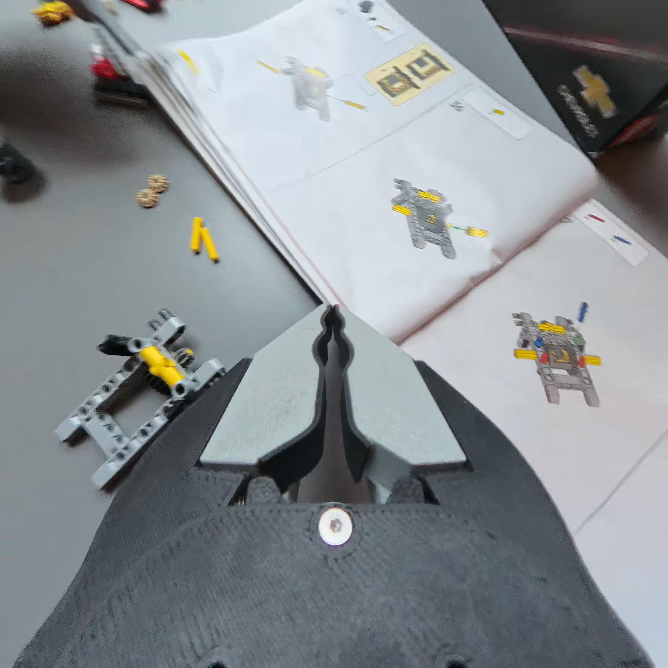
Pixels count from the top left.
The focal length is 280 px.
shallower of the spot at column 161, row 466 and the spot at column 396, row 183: the spot at column 161, row 466
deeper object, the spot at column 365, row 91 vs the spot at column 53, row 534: the spot at column 365, row 91
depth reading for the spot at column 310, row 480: 0.15 metres
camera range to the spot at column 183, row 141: 0.20 metres
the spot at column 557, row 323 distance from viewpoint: 0.17 metres
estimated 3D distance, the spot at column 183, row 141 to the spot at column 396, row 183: 0.15 metres
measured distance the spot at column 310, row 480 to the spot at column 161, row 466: 0.10 metres
